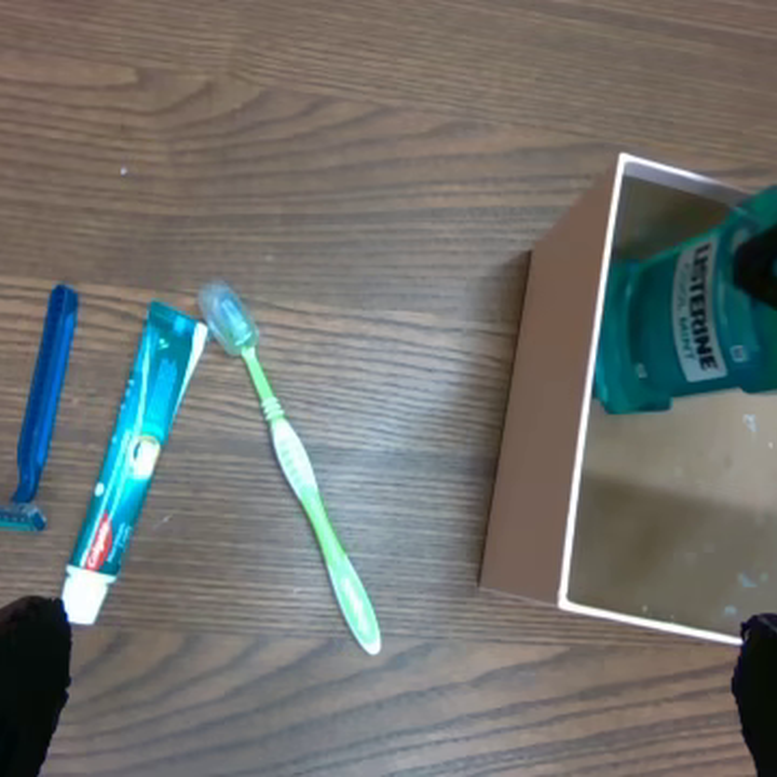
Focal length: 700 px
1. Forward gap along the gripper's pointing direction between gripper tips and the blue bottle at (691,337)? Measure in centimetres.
The approach depth from the fingertips to the blue bottle at (691,337) is about 19.1 cm.
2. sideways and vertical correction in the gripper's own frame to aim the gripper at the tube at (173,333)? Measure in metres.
To line the gripper up with the tube at (173,333) in its own frame, it should move 0.105 m left and 0.048 m down.
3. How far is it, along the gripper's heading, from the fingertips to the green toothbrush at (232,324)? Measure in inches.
For the fingertips to be even with the green toothbrush at (232,324), the arm must advance 9.3 in.
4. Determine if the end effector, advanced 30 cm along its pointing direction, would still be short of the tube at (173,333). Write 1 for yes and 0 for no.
0
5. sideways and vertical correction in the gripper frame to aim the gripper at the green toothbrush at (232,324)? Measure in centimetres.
The alignment correction needed for the green toothbrush at (232,324) in the gripper frame is 7.8 cm left and 4.4 cm down.
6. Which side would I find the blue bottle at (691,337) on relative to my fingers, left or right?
To reach the blue bottle at (691,337), the hand has to go right.
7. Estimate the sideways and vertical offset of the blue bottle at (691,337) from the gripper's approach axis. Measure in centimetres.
To line the gripper up with the blue bottle at (691,337) in its own frame, it should move 11.8 cm right and 3.2 cm down.
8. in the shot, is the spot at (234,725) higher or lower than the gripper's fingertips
The spot at (234,725) is lower in the shot.
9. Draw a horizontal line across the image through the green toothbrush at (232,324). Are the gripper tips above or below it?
In the image, the gripper tips are below the green toothbrush at (232,324).
